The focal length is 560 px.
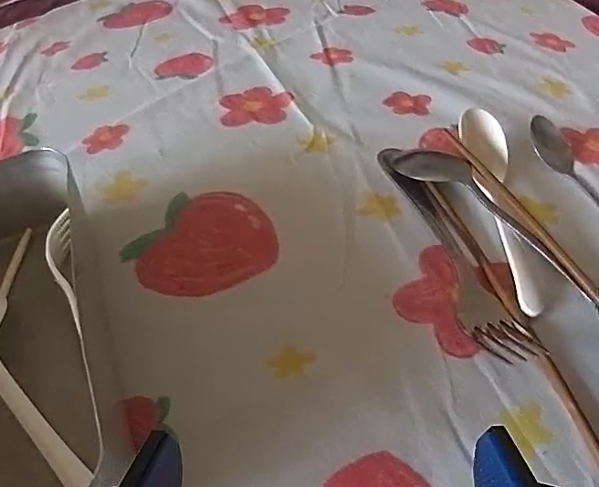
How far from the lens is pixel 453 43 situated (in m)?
0.472

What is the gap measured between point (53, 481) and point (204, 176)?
0.200m

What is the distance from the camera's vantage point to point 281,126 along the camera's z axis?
0.377m

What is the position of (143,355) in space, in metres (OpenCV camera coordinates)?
(-0.072, 0.051, 0.249)

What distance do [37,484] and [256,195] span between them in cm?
19.7

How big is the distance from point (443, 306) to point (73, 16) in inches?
21.49

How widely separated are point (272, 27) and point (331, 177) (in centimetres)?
23.9

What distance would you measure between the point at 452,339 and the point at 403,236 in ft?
0.229

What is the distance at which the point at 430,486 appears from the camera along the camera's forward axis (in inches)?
7.80

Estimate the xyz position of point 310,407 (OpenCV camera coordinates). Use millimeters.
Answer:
(4, 68, 227)

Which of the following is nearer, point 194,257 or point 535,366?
point 535,366

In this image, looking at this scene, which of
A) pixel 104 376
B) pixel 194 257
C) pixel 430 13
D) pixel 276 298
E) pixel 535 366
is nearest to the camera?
pixel 104 376

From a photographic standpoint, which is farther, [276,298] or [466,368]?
[276,298]

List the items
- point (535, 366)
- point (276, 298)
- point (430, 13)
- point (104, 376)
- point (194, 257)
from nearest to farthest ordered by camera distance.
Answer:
1. point (104, 376)
2. point (535, 366)
3. point (276, 298)
4. point (194, 257)
5. point (430, 13)

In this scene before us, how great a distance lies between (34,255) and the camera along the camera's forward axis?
297 mm

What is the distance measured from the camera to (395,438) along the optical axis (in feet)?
0.703

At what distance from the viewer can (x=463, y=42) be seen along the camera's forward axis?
18.58 inches

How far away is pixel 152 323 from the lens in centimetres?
26.2

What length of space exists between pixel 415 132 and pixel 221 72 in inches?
6.73

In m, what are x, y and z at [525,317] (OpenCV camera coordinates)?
(0.108, 0.034, 0.252)

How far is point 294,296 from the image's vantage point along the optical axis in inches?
10.64

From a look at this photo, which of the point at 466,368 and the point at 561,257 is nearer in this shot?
the point at 466,368

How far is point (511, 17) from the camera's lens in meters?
0.526
